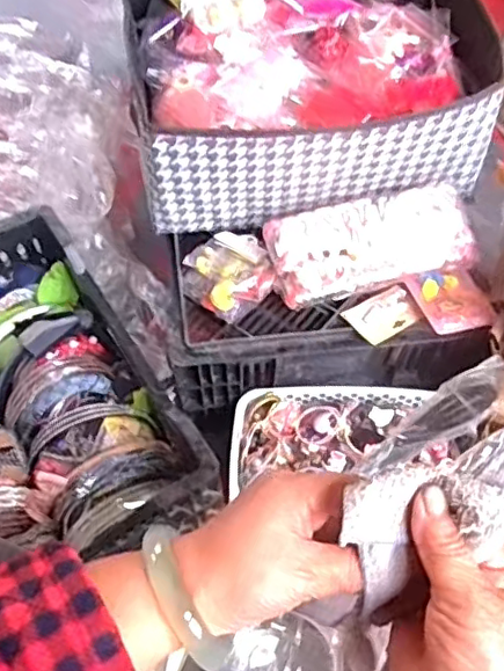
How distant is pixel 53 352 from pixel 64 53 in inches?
32.24

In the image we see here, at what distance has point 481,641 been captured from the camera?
0.27 meters

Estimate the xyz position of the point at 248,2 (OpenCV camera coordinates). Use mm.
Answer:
(-2, -373, 812)

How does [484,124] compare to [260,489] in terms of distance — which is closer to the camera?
[260,489]

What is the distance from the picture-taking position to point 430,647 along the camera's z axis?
0.28m

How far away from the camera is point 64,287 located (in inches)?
33.14

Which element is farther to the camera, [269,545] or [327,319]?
[327,319]

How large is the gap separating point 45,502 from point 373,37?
24.87 inches

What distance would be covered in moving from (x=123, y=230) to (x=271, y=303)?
16.41 inches

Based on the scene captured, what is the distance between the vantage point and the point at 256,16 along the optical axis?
817mm

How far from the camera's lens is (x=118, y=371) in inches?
31.56

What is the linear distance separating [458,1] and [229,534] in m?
0.77

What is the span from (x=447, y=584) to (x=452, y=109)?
58.3cm

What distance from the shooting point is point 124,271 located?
103.6 cm

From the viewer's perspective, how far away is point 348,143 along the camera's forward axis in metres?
0.73

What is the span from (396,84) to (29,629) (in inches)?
26.94

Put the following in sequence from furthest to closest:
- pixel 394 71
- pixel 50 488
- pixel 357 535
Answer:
pixel 394 71 > pixel 50 488 > pixel 357 535

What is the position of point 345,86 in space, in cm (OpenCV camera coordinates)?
(10.6, -27.3, 77.8)

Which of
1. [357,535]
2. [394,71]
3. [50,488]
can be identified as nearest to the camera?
[357,535]

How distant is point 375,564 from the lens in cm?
30.7

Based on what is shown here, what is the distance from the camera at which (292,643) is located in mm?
744

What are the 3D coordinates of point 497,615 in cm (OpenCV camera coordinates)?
(10.6, 12.2, 27.5)
